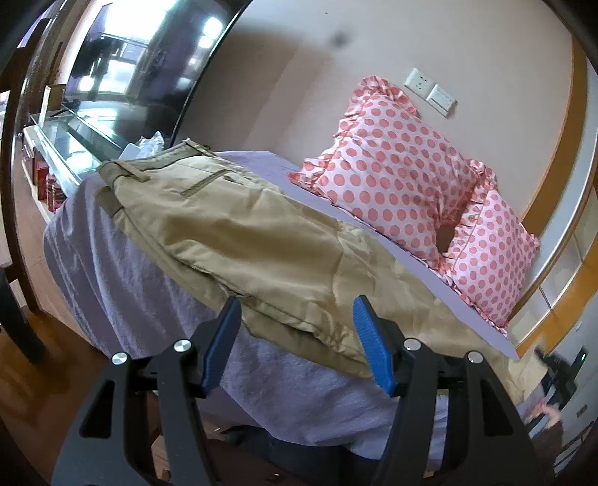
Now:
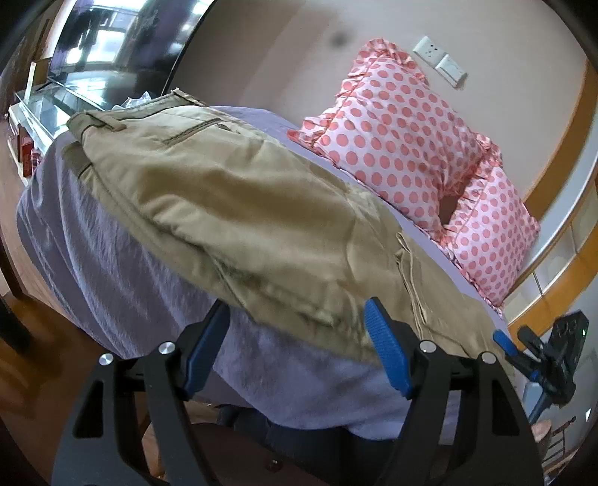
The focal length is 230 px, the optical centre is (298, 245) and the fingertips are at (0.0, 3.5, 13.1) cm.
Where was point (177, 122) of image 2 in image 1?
[190, 174]
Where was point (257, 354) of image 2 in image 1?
[256, 366]
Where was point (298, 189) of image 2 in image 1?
[290, 232]
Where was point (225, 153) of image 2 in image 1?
[230, 203]
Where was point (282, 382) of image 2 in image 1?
[279, 393]
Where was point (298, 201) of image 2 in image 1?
[290, 241]
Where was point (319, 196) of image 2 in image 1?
[308, 237]
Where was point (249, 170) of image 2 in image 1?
[250, 217]
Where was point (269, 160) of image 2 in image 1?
[267, 208]
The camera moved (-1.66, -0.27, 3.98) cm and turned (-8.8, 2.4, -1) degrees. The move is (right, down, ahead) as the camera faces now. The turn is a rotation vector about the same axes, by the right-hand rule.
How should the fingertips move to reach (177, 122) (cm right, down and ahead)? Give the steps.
Same point in image 1: (190, 174)
Lens distortion: too large to triangulate
Depth by eye ≈ 15.5 cm
Right of the camera ≈ -10.3 cm
Down from the camera ≈ -10.4 cm
From the fingertips = (right, down, depth) − fingertips = (-10.3, -10.4, 15.5) − (0.0, 3.5, 13.1) = (-10.3, -13.9, 2.4) cm
Is that point where the fingertips would close? no
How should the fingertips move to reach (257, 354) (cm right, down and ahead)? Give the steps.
Same point in image 1: (256, 366)
Lens distortion: too large to triangulate
Depth by eye ≈ 15.7 cm
Right of the camera ≈ -3.0 cm
Down from the camera ≈ 8.2 cm
From the fingertips = (right, down, depth) − fingertips = (-3.0, 8.2, 15.7) − (0.0, 3.5, 13.1) = (-3.0, 4.7, 2.6) cm
Is that point where the fingertips would close? no
